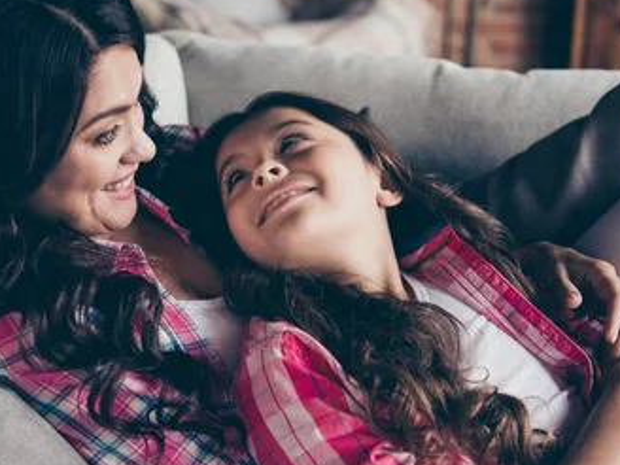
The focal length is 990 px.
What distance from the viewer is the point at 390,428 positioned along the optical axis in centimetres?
100

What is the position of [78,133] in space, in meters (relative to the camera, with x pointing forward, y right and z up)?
(1.09, -0.26, 0.11)

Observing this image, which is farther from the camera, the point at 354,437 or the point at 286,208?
the point at 286,208

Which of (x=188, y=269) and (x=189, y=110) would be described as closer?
(x=188, y=269)

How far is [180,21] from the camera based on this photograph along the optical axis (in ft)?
9.22

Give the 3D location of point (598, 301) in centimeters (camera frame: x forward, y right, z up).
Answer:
(126, 36, -9)

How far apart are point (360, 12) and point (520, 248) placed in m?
1.97

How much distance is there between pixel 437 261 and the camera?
1.32 m

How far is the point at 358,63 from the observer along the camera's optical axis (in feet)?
5.61

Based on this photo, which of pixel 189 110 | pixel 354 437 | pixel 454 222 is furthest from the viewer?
pixel 189 110

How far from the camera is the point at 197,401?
1029mm

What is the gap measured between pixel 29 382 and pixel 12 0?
15.7 inches

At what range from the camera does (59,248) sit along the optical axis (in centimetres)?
109

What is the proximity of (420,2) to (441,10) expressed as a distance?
18.8 inches

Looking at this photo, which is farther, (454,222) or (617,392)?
(454,222)

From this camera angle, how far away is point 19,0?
103 centimetres

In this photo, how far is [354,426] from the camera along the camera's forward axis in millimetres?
938

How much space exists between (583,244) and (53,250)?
74 cm

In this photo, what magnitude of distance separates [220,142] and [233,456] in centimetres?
47

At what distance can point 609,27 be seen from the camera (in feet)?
13.3

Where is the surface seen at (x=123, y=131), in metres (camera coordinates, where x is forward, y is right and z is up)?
(1.14, -0.22, 0.12)

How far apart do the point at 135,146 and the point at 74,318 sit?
0.24 m

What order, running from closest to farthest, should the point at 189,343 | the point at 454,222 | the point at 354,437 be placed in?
the point at 354,437 → the point at 189,343 → the point at 454,222
